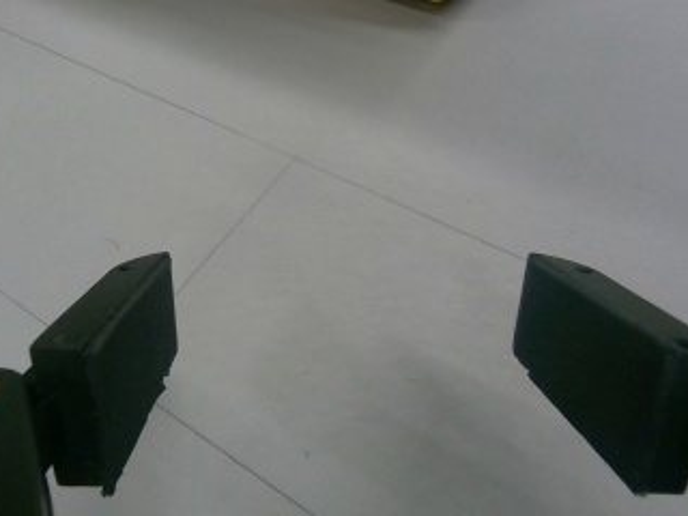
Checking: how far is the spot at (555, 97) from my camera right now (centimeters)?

19.6 cm.

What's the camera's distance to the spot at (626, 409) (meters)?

0.072 m.

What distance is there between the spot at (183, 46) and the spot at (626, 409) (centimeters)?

20.8 cm.

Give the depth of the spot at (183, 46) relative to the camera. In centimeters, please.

20.2 cm.

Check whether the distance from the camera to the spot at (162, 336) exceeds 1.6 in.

Yes.

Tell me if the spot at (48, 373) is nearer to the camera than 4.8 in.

Yes.

